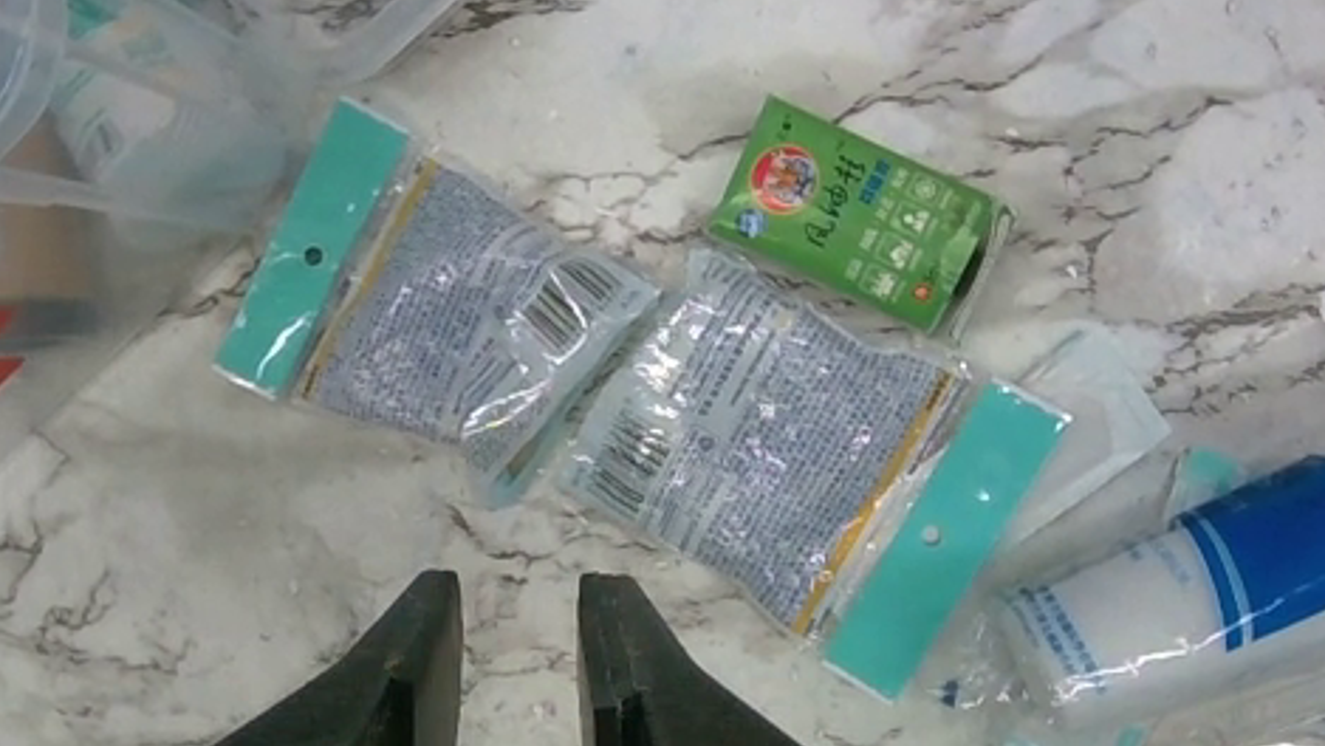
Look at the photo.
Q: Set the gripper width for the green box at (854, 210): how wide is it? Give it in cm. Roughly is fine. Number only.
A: 3
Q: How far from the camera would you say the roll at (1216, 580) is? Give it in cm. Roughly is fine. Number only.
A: 22
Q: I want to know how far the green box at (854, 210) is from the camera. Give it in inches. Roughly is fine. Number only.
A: 10
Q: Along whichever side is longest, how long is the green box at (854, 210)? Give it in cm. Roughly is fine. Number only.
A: 6
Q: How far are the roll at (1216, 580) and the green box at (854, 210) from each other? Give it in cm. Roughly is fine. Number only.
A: 11
